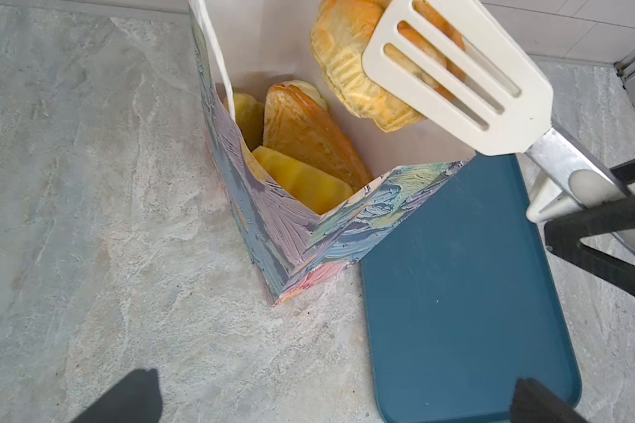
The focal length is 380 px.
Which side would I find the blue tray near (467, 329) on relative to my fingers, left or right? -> right
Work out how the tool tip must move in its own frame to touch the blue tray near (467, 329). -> right 163 millimeters, down 285 millimeters, forward 272 millimeters
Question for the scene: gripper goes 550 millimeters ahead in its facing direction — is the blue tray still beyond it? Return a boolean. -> false
